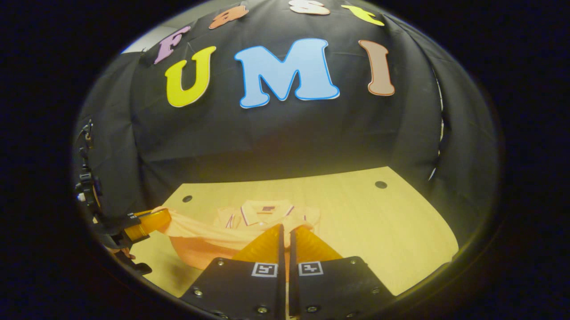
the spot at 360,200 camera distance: 426 millimetres.
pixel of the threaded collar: Not in frame.
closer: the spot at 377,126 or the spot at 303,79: The spot at 303,79.
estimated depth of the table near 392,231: 275 millimetres.
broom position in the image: No broom visible.
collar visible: Yes.
